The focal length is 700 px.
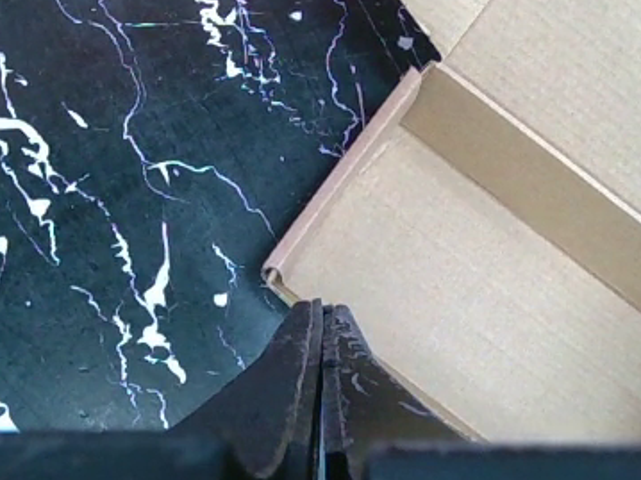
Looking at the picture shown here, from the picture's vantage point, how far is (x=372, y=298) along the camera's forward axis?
11.32 inches

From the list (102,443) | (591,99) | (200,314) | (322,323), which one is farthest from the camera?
(200,314)

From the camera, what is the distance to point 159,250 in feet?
0.934

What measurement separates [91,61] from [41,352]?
0.121 meters

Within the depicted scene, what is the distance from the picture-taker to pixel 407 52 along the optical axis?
302 mm

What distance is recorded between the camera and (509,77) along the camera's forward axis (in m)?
0.244

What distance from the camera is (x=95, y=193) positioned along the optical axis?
11.22 inches

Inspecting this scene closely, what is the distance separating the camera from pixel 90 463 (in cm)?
3.3

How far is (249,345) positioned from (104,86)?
0.123m

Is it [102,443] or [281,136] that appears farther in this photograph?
[281,136]

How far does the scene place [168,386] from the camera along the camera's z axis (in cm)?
27.9

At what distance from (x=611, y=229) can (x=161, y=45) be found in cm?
19.7

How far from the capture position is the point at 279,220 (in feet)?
0.952

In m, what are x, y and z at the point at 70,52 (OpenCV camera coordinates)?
(-0.105, -0.078, 0.290)

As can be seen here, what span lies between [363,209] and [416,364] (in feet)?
0.222

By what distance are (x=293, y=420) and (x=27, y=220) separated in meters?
0.230

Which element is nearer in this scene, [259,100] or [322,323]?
[322,323]

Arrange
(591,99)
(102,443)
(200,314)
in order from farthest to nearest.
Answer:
(200,314)
(591,99)
(102,443)

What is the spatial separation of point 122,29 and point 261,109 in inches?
2.68

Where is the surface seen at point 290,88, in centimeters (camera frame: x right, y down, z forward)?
(-1.3, -6.5, 29.7)

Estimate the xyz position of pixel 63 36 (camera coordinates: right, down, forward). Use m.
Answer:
(-0.108, -0.085, 0.291)

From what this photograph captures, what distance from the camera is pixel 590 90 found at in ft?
0.779

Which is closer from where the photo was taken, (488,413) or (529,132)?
(529,132)
